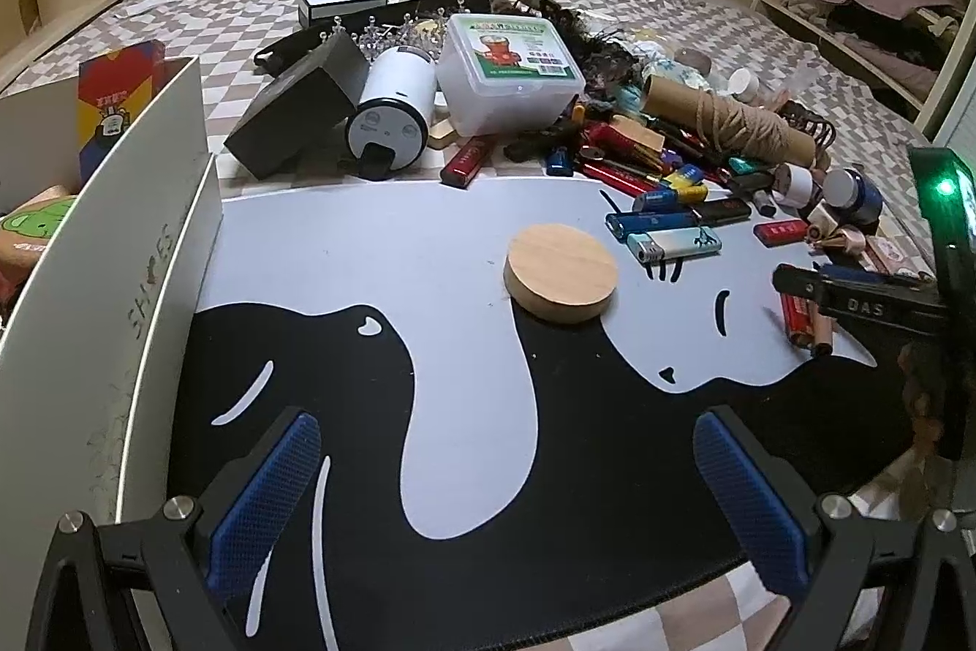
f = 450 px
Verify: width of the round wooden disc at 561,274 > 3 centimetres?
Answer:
Yep
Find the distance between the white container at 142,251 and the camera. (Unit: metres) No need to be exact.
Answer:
It's 0.15 metres away.
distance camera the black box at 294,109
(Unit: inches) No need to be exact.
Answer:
11 inches from the camera.
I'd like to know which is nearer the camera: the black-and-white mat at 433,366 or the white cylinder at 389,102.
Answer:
the black-and-white mat
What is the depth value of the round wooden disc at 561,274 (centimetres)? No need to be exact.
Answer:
Around 25 centimetres.
